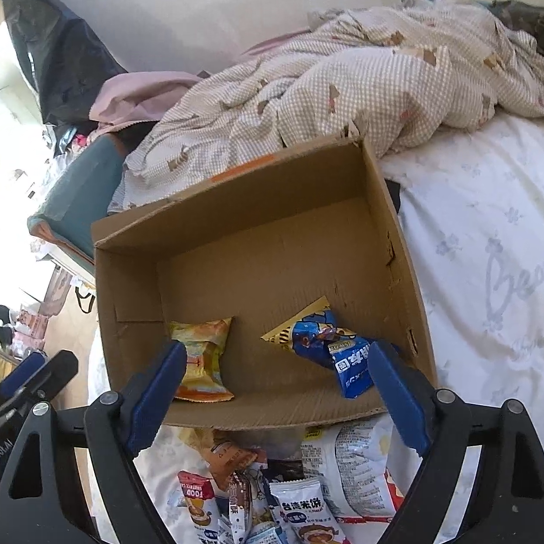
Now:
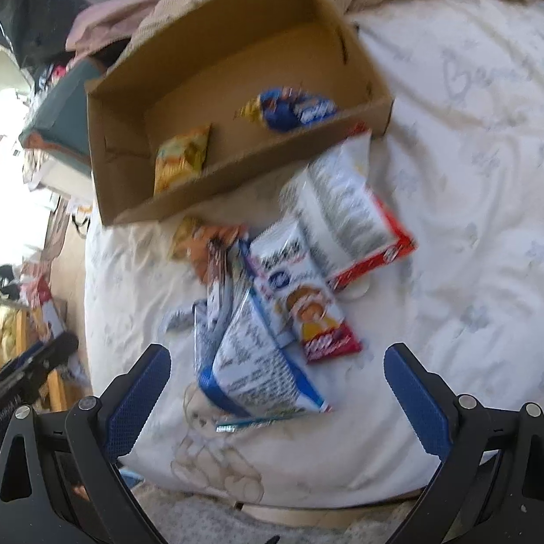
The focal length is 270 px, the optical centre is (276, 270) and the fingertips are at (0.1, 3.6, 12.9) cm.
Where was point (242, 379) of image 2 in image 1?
out of view
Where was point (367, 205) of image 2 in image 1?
[382, 493]
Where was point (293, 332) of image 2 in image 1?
[303, 542]
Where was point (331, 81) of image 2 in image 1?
[369, 286]
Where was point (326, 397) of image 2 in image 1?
out of view
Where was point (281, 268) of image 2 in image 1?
[300, 512]
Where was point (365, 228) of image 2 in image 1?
[376, 507]
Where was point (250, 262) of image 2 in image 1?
[270, 494]
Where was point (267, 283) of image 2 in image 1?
[285, 514]
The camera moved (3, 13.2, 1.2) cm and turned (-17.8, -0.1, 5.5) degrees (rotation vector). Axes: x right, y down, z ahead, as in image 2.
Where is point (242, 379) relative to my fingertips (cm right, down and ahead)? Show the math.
Match in image 1: out of view, so can't triangulate
Depth by eye ≈ 15.4 cm
Right of the camera ≈ -2.1 cm
Down from the camera ≈ 6.6 cm
Offset = (right, down, depth) - fingertips = (-2.1, 6.6, 15.4) - (0.1, 3.6, 12.9) = (-2.2, 3.0, 2.5) cm
If I closed now, would that point be between the fingertips? no
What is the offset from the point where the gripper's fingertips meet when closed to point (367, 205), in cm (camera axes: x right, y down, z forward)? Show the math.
Match in image 1: (382, 493)
Lens distortion: too large to triangulate
Depth by eye ≈ 14.7 cm
Right of the camera ≈ 5.3 cm
Down from the camera ≈ -3.8 cm
Offset = (right, down, depth) - fingertips = (5.3, -3.8, 14.7) - (0.1, 3.6, 12.9) = (5.2, -7.4, 1.8) cm
If I closed now, would that point be between the fingertips? no
